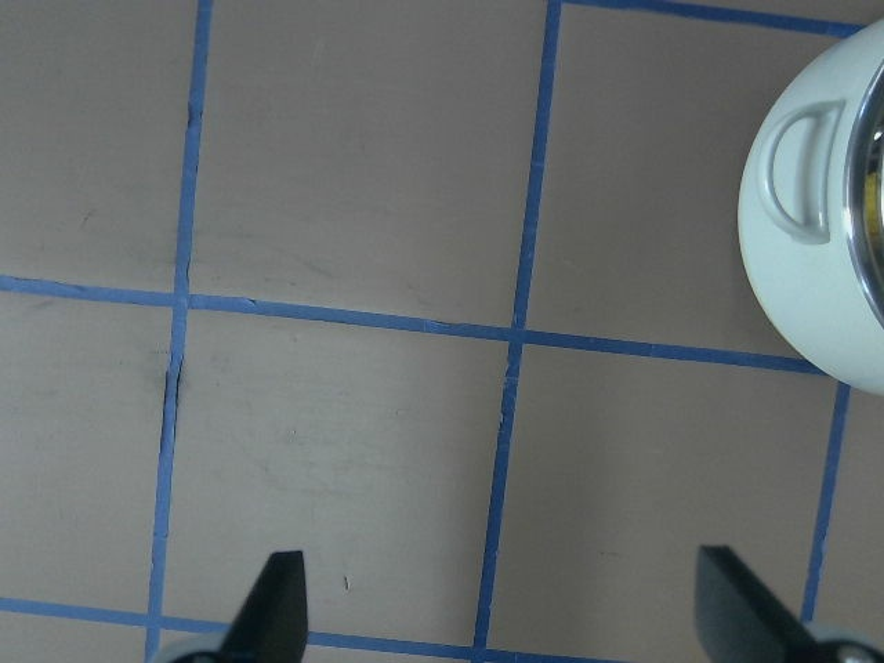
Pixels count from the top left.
Relative to my fingers, the pot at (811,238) is on my right.
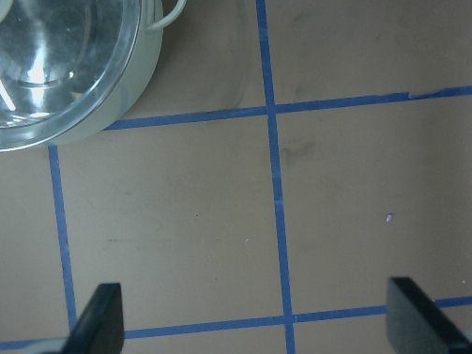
Relative to my fingers, the lid is on my left.
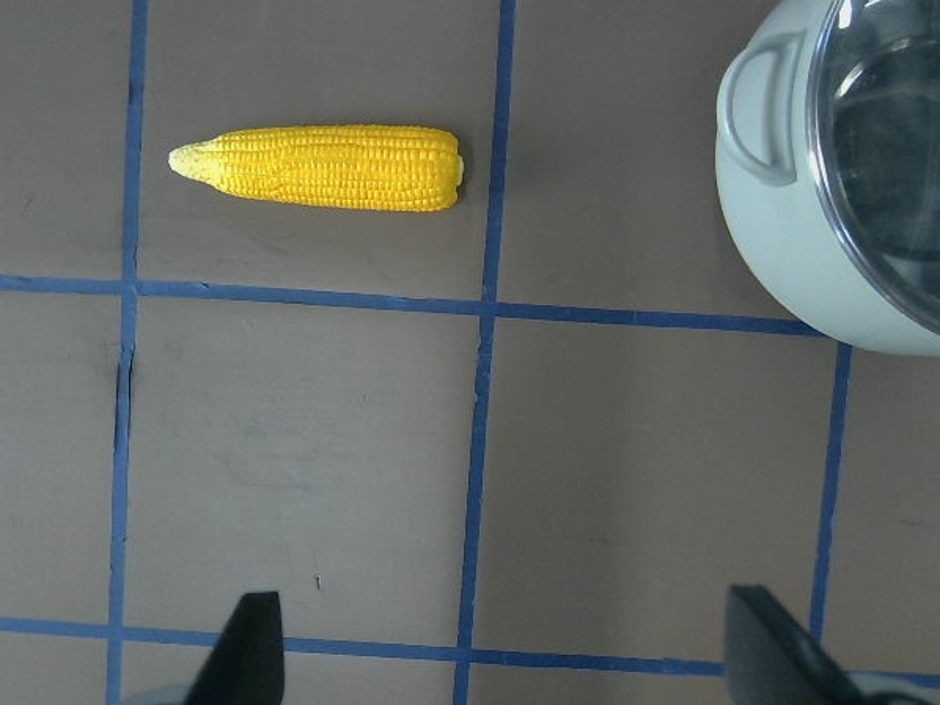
Relative to my fingers, the pot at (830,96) is on my right.
